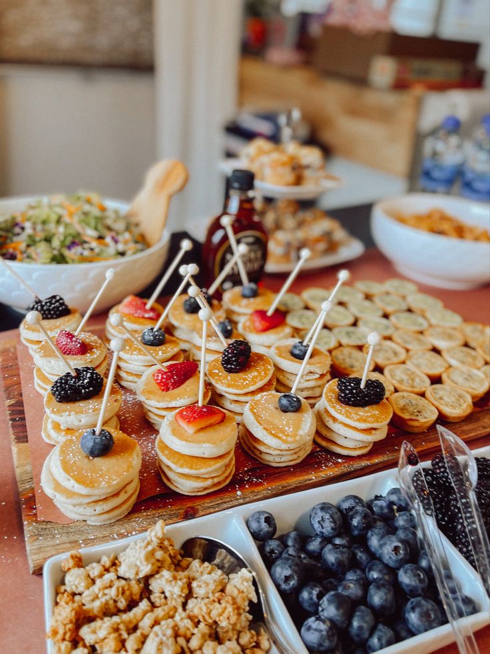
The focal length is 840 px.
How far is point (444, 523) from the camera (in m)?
0.81
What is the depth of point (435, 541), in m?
0.78
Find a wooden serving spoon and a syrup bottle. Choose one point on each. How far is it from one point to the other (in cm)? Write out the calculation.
Wooden serving spoon: pixel (157, 197), depth ≈ 120.3 cm
Syrup bottle: pixel (241, 231), depth ≈ 112.8 cm
Offset across the image ≈ 13.4 cm
Depth offset = 120.3 - 112.8 = 7.5 cm
Distance = √(offset across the image² + depth offset²) = √(13.4² + 7.5²) = 15.4 cm
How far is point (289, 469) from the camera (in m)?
0.89
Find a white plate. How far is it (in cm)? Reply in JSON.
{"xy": [284, 190], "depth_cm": 128.6}
